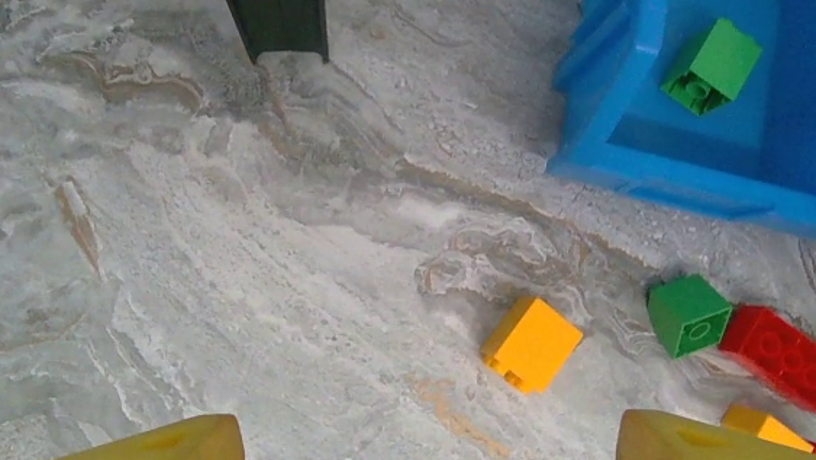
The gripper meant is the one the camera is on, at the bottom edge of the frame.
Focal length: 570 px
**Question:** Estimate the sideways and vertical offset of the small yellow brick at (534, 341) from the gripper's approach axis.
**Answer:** Shift 2.2 in to the right and 4.1 in down.

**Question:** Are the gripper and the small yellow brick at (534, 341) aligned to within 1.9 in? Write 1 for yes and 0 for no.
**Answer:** 0

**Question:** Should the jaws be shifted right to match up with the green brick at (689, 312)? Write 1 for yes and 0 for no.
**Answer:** 1

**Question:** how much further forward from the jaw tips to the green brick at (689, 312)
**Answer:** It's 7.5 in.

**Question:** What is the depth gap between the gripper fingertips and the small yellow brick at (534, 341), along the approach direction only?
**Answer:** About 6.7 in.

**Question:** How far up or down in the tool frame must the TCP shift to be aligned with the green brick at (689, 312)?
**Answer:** For the arm to point straight at the green brick at (689, 312), its up/down shift in the gripper's frame is 4.0 in down.

